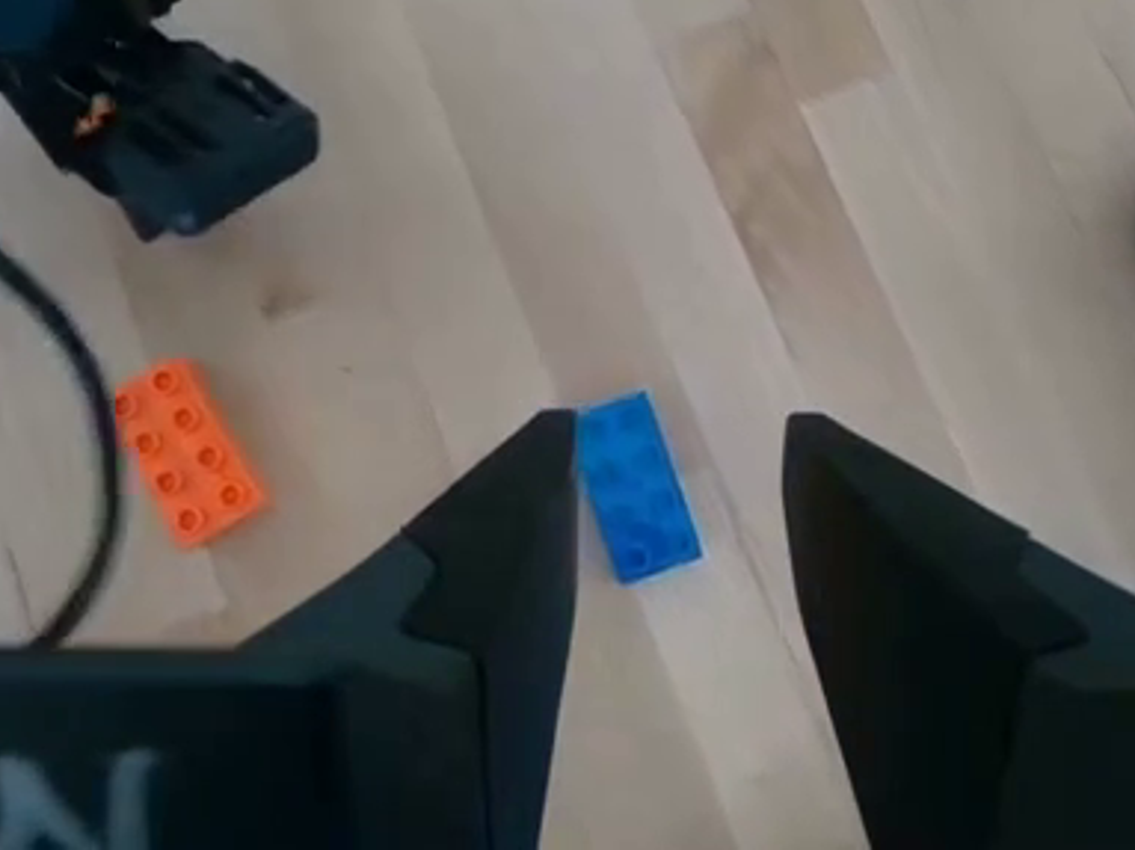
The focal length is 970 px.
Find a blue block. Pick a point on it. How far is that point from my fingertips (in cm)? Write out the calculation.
Where the fingertips would meet: at (673, 482), depth ≈ 10.9 cm
Blue block: at (626, 469), depth ≈ 35.7 cm
Ahead = object depth − fingertip depth = 35.7 − 10.9 = 24.8 cm
Right of the fingertips ≈ 0.7 cm
Down from the fingertips ≈ 3.7 cm
Distance = √(ahead² + right² + down²) = √(24.8² + 0.7² + 3.7²) = 25.1 cm
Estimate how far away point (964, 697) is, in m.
0.067
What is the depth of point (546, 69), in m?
0.404
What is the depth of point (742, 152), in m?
0.404
